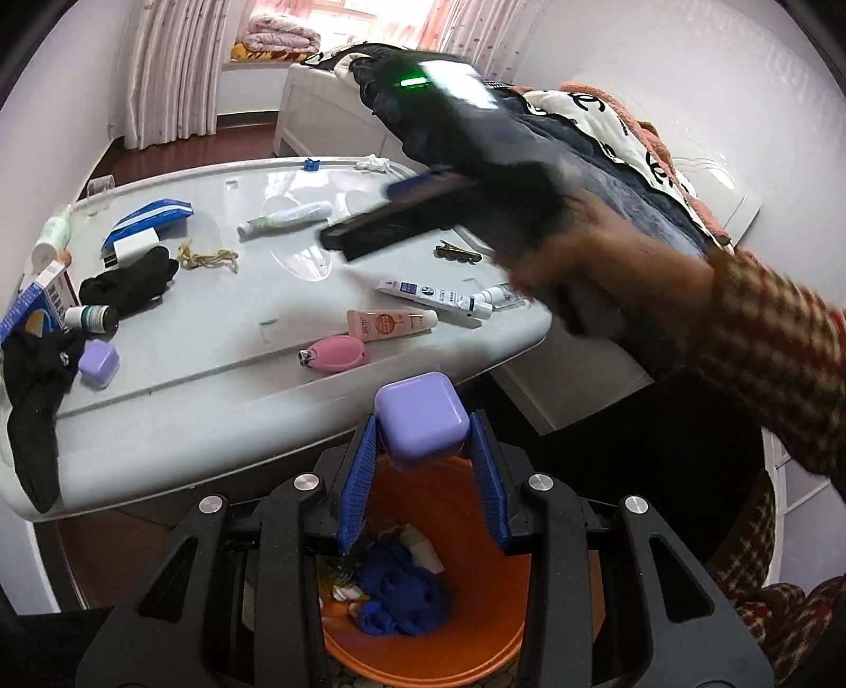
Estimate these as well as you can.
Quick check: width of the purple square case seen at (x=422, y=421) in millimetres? 31
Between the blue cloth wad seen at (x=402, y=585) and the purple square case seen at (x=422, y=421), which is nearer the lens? purple square case
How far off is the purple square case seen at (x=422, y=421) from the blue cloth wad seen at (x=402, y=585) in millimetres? 332
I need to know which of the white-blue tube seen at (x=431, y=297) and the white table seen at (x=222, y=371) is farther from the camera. white-blue tube
